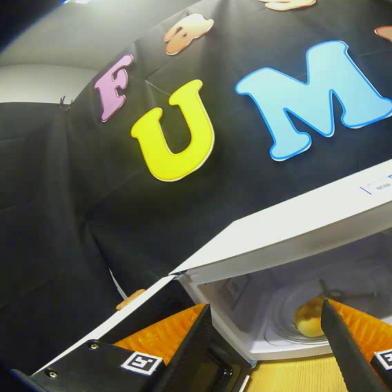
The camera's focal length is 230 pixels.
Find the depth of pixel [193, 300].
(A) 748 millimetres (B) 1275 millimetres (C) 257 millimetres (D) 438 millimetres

(C) 257 millimetres

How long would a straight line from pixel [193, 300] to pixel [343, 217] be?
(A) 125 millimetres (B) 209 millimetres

(B) 209 millimetres

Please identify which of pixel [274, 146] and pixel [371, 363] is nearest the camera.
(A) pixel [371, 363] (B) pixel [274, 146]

(A) pixel [371, 363]

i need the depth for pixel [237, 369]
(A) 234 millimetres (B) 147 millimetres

(A) 234 millimetres

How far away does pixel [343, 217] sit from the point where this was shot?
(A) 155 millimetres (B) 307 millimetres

(A) 155 millimetres

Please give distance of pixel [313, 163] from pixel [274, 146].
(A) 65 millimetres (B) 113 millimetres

(B) 113 millimetres

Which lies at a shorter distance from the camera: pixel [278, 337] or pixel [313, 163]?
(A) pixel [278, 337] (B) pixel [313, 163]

(A) pixel [278, 337]

